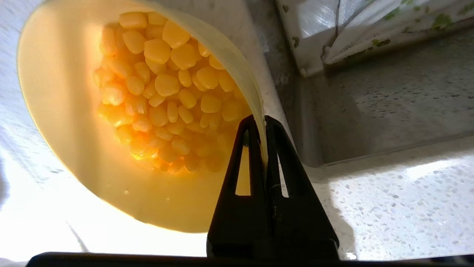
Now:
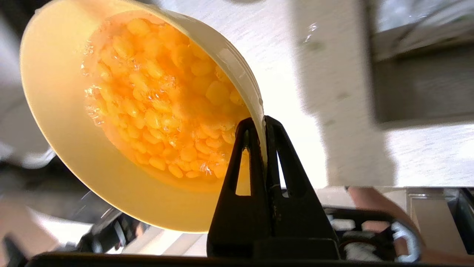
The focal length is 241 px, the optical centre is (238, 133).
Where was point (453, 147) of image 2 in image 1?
[430, 197]
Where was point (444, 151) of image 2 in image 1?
[418, 204]
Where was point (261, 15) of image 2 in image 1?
out of view
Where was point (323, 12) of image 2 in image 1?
out of view
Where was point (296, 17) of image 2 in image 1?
out of view
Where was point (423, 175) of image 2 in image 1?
[392, 244]
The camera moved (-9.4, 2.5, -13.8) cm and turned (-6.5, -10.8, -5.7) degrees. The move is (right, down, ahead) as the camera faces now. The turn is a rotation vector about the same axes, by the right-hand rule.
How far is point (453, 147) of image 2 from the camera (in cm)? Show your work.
Same point in image 1: (430, 197)
Lens distortion: small
With the camera's turn undone = (430, 197) rotated by (6.5, 10.8, 5.7) degrees = (502, 202)
Shift in y = 202 - 147 = 55 px
Pixels from centre = 202 - 133 = 69 px
Depth = (focal length * move down - pixels from centre * move ahead) / shift = (241 * 2.5 - 69 * (-13.8)) / 55 = (602.5 - (-952.2)) / 55 = 1554.7 / 55 = 28.3 cm
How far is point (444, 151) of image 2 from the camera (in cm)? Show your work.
Same point in image 1: (418, 204)
Lens distortion: small
With the camera's turn undone = (418, 204) rotated by (6.5, 10.8, 5.7) degrees = (484, 207)
Shift in y = 207 - 151 = 56 px
Pixels from centre = 207 - 133 = 74 px
Depth = (focal length * move down - pixels from centre * move ahead) / shift = (241 * 2.5 - 74 * (-13.8)) / 56 = (602.5 - (-1021.2)) / 56 = 1623.7 / 56 = 29.0 cm
